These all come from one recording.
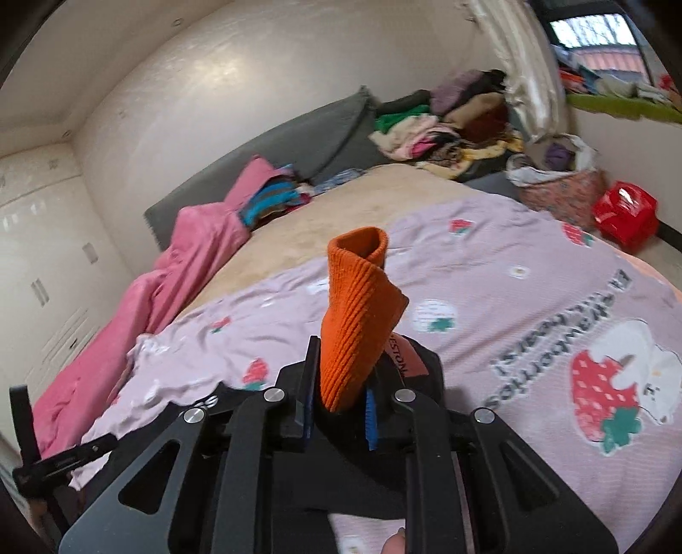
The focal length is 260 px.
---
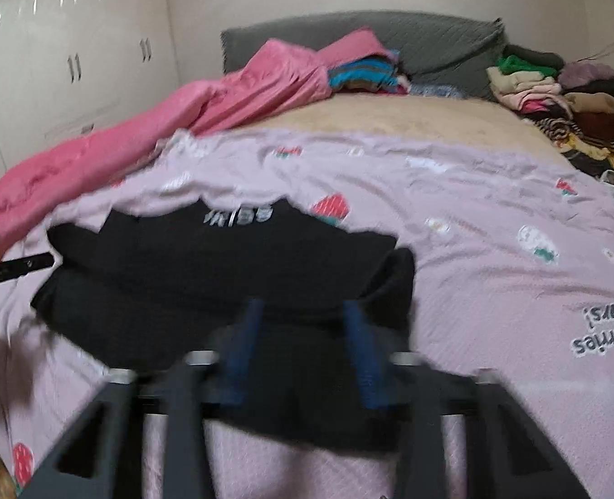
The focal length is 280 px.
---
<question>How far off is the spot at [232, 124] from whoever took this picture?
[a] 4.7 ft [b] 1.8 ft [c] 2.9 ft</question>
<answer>[c]</answer>
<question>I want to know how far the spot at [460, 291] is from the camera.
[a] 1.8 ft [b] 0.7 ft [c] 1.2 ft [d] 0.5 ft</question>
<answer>[b]</answer>
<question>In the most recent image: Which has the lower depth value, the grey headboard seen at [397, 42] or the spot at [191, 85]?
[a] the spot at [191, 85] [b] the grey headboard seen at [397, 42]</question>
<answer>[a]</answer>
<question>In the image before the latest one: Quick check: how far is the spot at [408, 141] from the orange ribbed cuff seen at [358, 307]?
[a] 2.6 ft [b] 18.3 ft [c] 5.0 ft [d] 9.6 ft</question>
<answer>[c]</answer>
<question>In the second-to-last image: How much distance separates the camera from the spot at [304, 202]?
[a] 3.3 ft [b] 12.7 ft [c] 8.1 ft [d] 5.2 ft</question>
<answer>[d]</answer>
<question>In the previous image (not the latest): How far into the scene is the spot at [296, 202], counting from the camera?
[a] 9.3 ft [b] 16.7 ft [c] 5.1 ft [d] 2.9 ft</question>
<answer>[c]</answer>
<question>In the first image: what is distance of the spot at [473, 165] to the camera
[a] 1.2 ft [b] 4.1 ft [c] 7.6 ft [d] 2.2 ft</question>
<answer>[b]</answer>
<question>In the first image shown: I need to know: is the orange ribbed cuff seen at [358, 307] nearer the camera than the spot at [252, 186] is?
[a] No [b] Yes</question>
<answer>[b]</answer>
